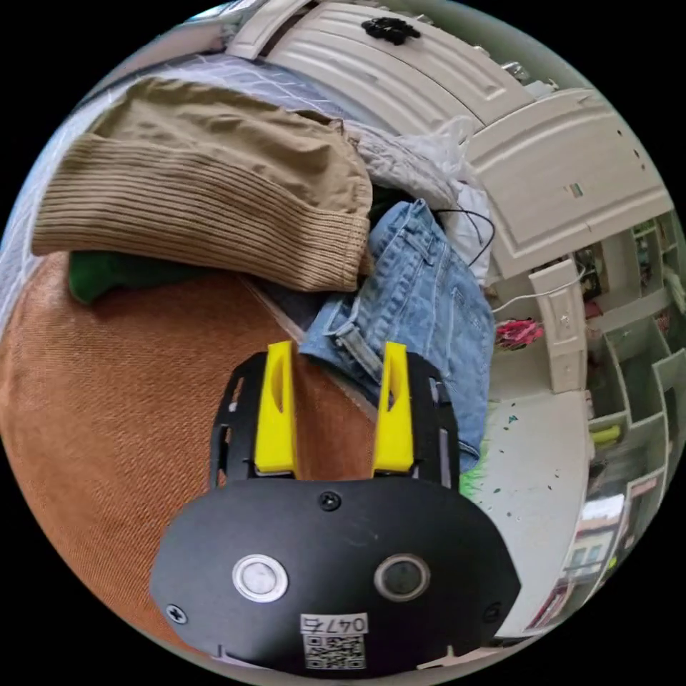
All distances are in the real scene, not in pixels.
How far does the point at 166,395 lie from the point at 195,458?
63 mm

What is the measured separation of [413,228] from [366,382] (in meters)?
0.23

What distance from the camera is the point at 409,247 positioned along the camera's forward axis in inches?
9.81

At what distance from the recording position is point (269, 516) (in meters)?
0.04

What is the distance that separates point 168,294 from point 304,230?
0.487 feet

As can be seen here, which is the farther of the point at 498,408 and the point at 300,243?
the point at 498,408

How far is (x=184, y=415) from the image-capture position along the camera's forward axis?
0.460 feet

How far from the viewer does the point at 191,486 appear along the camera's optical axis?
0.13m

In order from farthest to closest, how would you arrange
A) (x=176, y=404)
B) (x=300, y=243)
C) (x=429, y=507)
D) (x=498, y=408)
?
(x=498, y=408) > (x=300, y=243) > (x=176, y=404) > (x=429, y=507)

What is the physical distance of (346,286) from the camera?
18.9 centimetres

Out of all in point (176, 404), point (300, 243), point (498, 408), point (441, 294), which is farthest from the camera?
point (498, 408)

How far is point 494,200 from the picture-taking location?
411 mm

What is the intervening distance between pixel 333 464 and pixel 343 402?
74 millimetres

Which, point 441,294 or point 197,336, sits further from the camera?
point 441,294

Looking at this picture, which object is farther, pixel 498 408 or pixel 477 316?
pixel 498 408

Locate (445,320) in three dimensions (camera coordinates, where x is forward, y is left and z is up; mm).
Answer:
(250, -135, 40)

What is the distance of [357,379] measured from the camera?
204 mm

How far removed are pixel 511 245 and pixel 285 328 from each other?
2.398 feet

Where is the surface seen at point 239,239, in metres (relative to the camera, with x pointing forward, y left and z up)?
(0.142, 0.090, 0.094)

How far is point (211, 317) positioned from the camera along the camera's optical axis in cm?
16.7

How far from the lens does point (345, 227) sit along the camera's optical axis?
18.3 centimetres

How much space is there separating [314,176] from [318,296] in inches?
5.54

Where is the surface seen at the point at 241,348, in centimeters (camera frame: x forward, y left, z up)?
(18.0, 10.1, 0.2)
